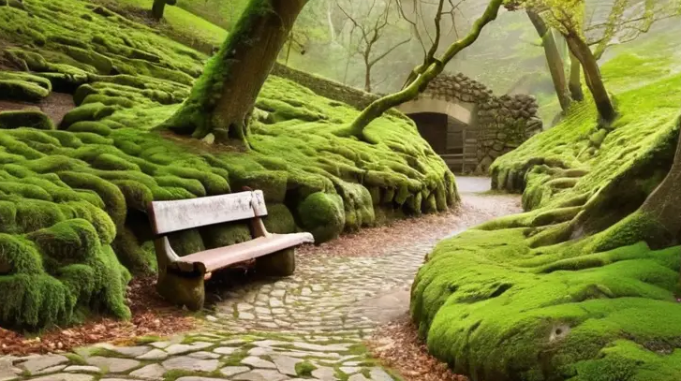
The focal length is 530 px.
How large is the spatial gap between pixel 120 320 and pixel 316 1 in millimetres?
29168

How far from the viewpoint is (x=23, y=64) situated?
9878mm

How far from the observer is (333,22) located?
4144cm

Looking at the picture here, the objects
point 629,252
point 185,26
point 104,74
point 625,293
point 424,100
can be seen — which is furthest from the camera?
point 424,100

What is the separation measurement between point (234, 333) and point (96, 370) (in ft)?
4.28

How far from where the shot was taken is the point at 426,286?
4.72 meters

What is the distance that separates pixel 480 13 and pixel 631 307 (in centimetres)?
4843

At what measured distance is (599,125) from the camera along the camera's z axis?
14785 mm

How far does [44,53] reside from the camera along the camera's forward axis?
426 inches

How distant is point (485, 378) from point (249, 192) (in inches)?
184

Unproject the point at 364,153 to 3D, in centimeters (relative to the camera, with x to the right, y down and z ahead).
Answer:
(55, -84, 1187)

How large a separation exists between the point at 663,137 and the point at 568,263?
57.8 inches

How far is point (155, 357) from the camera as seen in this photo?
11.7 ft

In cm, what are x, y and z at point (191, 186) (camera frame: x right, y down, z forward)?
(-189, -5, 676)

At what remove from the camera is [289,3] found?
8.40 metres

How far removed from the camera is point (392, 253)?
8531 mm

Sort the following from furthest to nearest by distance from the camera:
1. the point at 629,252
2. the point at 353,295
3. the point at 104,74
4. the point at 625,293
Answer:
the point at 104,74 > the point at 353,295 > the point at 629,252 > the point at 625,293

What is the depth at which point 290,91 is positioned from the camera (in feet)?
55.1

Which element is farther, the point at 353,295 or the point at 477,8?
the point at 477,8

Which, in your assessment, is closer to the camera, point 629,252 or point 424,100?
point 629,252

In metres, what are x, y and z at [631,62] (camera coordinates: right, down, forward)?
(11.73, -5.17, 21.15)

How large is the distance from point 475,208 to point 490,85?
32.9 meters

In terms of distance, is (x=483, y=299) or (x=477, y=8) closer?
(x=483, y=299)
